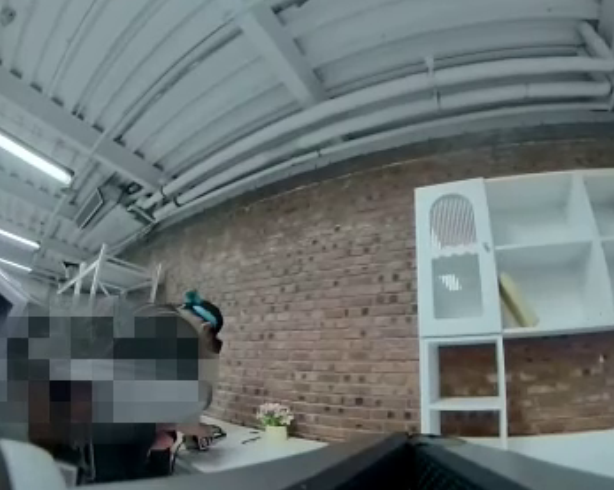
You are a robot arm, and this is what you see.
Check whether the point at (230,115) lies at a greater depth than the book at (521,301). Answer yes or no. Answer: yes
What's the depth of the point at (338,110) in this frame, in mm? Number only. Answer: 1496
The point at (581,340) — depth, in mm? Number only. Answer: 664
Does the point at (255,232) or the point at (531,213) sit farther from the camera? Answer: point at (255,232)
Can you tell me which is farther away, the point at (538,388) or the point at (397,351)? Answer: point at (397,351)
How far apart are the book at (521,301) and the point at (255,232) in real space, point to point, in mm? Number only. Answer: 1809
